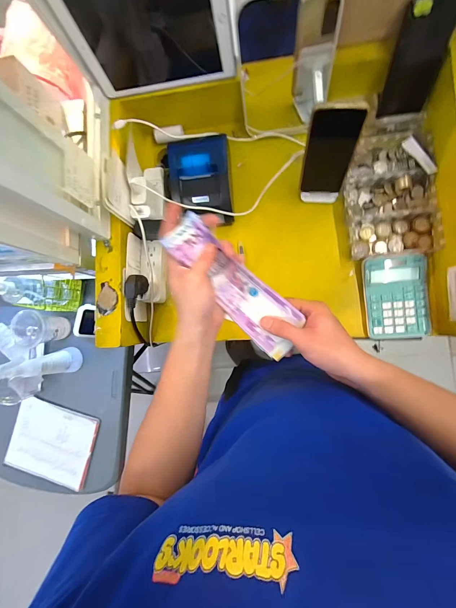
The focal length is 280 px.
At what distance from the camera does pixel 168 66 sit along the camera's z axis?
638mm

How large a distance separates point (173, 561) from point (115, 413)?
0.658 meters

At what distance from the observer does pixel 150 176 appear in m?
0.552

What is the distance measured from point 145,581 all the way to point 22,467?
2.811ft

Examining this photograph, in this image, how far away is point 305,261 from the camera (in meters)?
0.535

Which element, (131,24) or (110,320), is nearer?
(110,320)

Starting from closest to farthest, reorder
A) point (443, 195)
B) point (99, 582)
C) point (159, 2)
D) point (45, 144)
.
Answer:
point (99, 582), point (45, 144), point (443, 195), point (159, 2)

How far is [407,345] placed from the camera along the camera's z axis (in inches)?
56.15

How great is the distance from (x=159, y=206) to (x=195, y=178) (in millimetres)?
92

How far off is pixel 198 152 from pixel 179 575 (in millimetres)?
550

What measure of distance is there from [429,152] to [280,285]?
1.122 feet

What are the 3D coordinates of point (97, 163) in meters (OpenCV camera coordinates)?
(-0.223, -0.240, 0.473)

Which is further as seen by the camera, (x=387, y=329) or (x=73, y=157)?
(x=387, y=329)

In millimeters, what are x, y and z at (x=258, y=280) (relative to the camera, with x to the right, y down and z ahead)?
(38, -29, 347)

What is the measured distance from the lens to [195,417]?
1.186 ft

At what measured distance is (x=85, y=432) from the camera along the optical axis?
0.764 metres

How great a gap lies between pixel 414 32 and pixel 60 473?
52.05 inches

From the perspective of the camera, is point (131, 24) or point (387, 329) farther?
point (131, 24)

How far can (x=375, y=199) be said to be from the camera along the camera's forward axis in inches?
20.03

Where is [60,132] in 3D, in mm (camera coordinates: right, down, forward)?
(-294, -301, 484)

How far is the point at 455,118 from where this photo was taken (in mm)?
423

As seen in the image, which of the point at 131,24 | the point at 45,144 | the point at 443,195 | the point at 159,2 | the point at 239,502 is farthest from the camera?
the point at 159,2

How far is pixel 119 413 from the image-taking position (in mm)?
760
